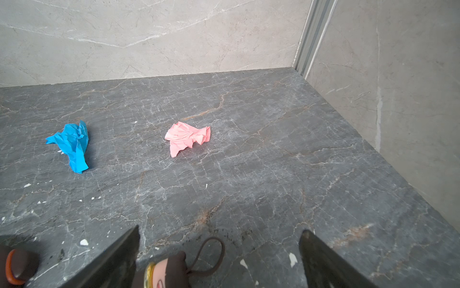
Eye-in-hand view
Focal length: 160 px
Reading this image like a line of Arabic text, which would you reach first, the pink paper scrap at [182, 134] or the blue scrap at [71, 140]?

the pink paper scrap

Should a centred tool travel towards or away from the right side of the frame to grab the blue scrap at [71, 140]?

away from

